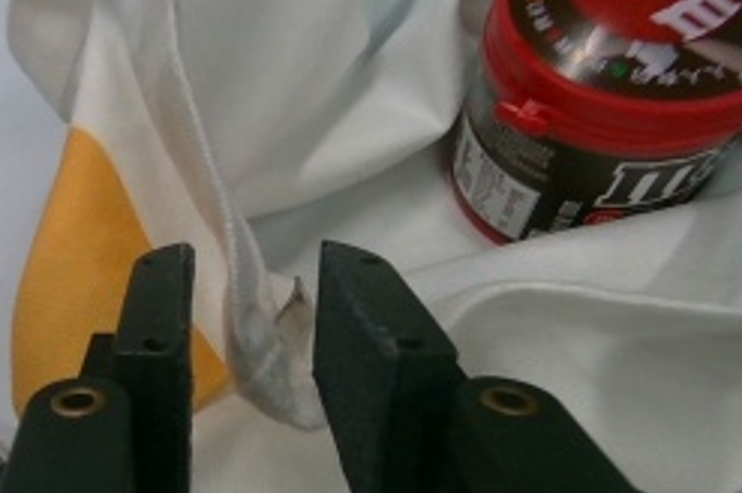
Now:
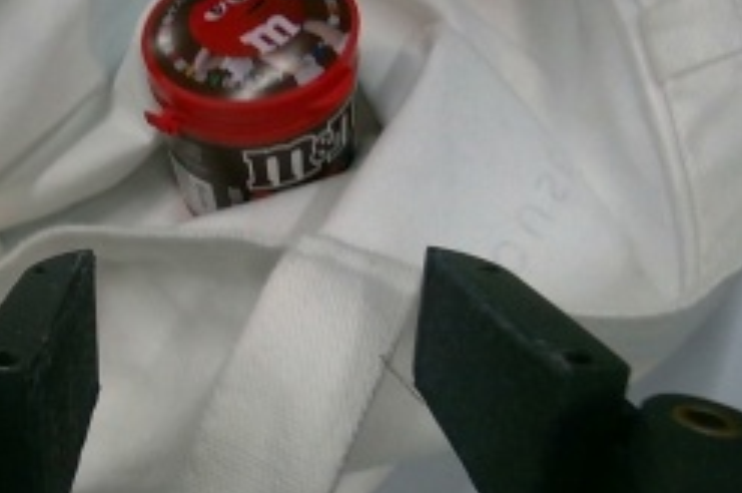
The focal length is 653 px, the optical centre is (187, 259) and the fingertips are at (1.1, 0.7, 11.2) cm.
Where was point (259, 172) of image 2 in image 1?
[623, 188]
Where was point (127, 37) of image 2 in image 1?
out of view
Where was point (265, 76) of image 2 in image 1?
[696, 71]
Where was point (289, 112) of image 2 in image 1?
[715, 120]
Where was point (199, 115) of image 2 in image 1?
[581, 114]
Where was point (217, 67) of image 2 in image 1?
[623, 54]
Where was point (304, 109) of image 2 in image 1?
[739, 118]
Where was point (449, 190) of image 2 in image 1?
out of view
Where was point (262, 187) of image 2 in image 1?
[614, 205]
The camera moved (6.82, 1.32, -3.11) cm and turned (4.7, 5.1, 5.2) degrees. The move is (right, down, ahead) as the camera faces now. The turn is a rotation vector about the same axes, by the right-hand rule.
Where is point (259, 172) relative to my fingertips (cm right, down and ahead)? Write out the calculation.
Same point in image 1: (623, 188)
Lens distortion: small
Without the rotation = (623, 188) rotated by (-4.7, -5.1, -5.2) degrees = (535, 210)
Disparity in x = 535 - 259 = 276 px
Pixels from centre = 535 - 187 = 348 px
Depth = (focal length × move right - pixels from centre × move ahead) / disparity = (653 × 6.82 - 348 × (-3.11)) / 276 = (4453.46 - (-1082.28)) / 276 = 5535.74 / 276 = 20.1 cm
Right of the camera = (x - centre x) × depth / focal length = (259 - 187) × 20.1 / 653 = 2.2 cm
Down from the camera = (y - centre y) × depth / focal length = (172 - 259) × 20.1 / 653 = -2.7 cm
Offset = (right, down, depth) - fingertips = (2.2, -2.7, 20.1) - (1.1, 0.7, 11.2) = (1.1, -3.4, 8.9) cm
Between the fingers? no
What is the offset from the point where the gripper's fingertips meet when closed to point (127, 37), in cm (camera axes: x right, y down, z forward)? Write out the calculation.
Same point in image 1: out of view, so can't triangulate
Estimated depth ≈ 25.2 cm
Right of the camera = (x - centre x) × depth / focal length = (127 - 187) × 25.2 / 653 = -2.3 cm
Down from the camera = (y - centre y) × depth / focal length = (37 - 259) × 25.2 / 653 = -8.6 cm
Offset = (right, down, depth) - fingertips = (-2.3, -8.6, 25.2) - (1.1, 0.7, 11.2) = (-3.4, -9.3, 14.0) cm
Between the fingers? no
